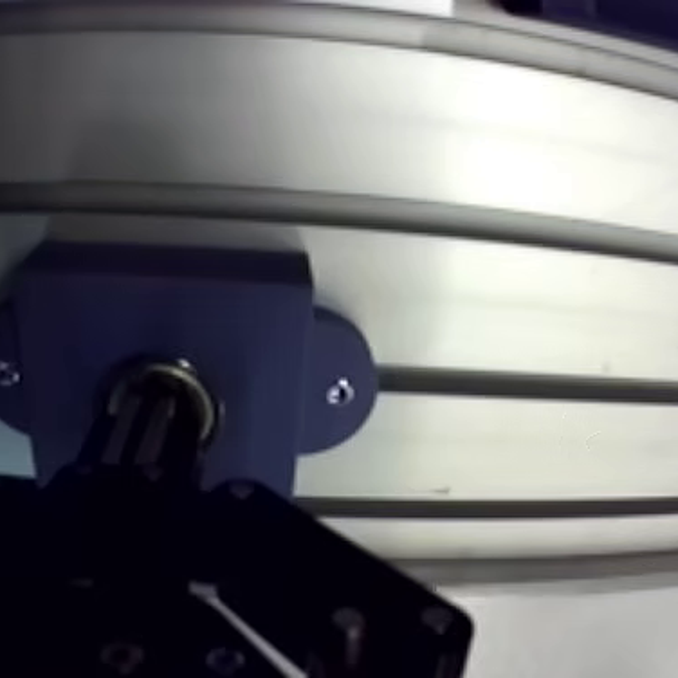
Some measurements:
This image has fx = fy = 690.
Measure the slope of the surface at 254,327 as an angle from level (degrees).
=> 2°
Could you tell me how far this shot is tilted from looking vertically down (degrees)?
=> 27°
